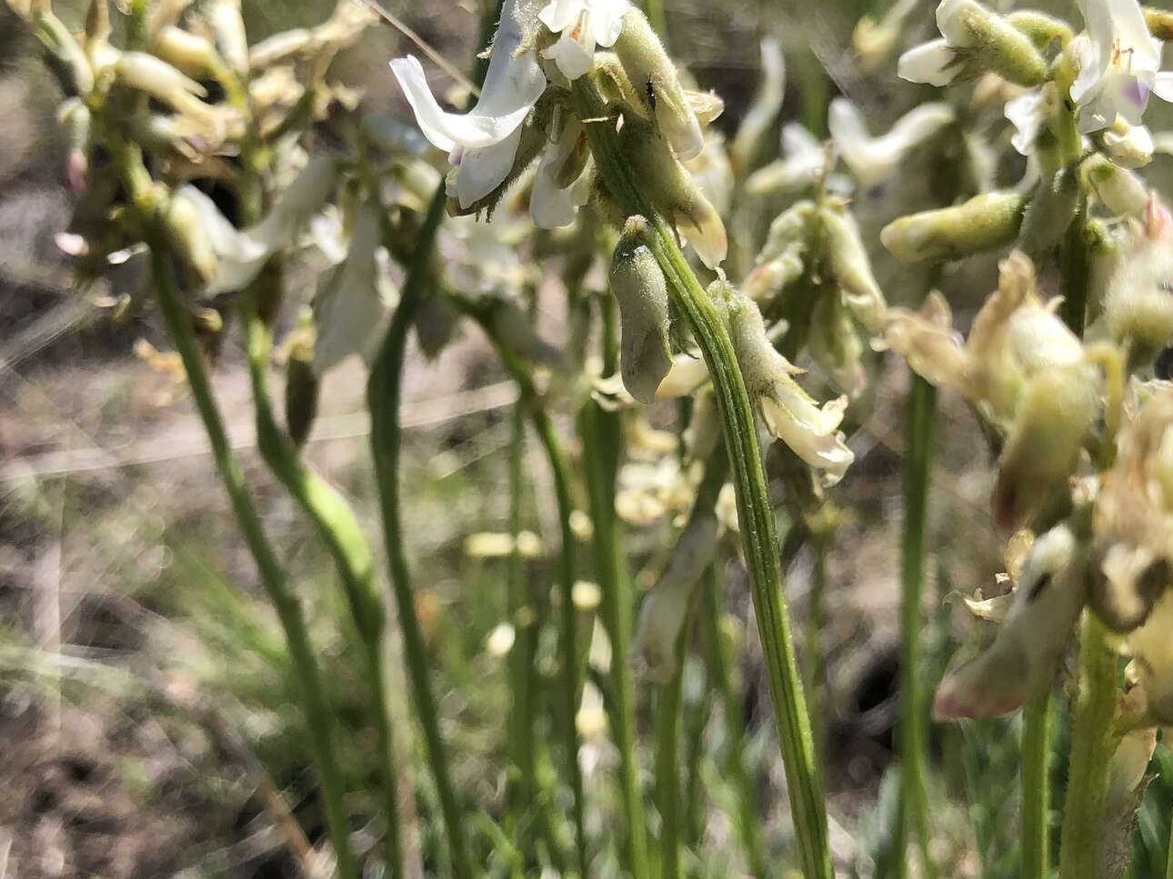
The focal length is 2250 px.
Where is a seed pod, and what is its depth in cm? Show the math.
Position in the image: (641, 314)
Edge pixels: (632, 219), (647, 405)
Size in pixels = sqrt((647 - 632)**2 + (405 - 219)**2) = 187 px
Real size ~ 1.4 cm
Depth = focal length * real size / size in pixels = 2250 * 1.4 / 187 = 16.8 cm
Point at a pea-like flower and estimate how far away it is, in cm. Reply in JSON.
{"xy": [1131, 63], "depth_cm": 18.9}
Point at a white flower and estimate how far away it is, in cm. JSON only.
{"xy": [498, 86], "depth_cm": 17.8}
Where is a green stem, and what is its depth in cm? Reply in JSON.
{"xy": [422, 677], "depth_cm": 24.3}
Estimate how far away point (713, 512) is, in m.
0.22
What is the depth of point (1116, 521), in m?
0.15
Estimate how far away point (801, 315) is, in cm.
22.5
